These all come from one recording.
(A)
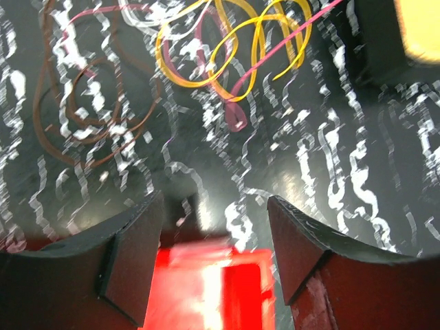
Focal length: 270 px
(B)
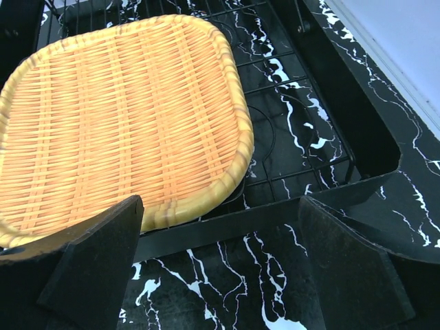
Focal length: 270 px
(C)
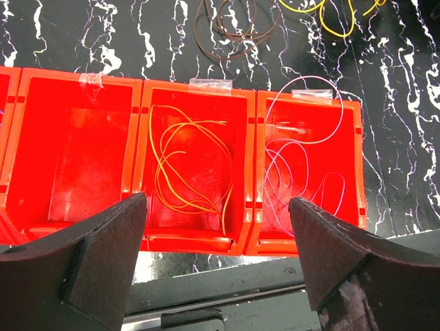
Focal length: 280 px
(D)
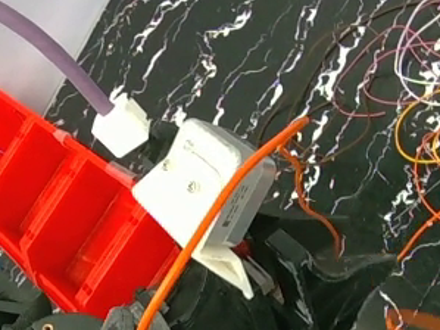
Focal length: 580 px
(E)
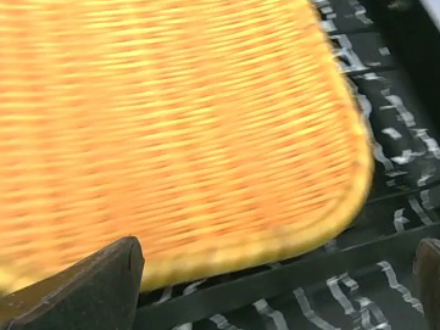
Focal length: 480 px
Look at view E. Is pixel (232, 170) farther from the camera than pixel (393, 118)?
no
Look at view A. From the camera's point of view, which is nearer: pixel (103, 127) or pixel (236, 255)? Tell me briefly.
Going with pixel (236, 255).
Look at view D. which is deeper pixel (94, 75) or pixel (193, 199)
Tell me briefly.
That would be pixel (94, 75).
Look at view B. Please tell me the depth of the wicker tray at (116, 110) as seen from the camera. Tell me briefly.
It's roughly 0.222 m from the lens.
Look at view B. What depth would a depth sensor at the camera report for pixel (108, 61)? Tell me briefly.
About 0.241 m.
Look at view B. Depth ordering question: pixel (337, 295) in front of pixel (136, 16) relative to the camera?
yes
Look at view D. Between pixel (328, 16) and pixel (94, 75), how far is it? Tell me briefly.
Roughly 0.337 m in a straight line.
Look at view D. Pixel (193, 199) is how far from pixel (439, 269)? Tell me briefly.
I get 0.369 m.
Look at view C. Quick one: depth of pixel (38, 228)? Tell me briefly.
It's about 0.286 m away.
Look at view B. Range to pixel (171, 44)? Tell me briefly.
I'd say 0.238 m.
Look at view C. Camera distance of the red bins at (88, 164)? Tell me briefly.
About 0.343 m from the camera.
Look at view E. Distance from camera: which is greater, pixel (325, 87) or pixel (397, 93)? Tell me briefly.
pixel (397, 93)
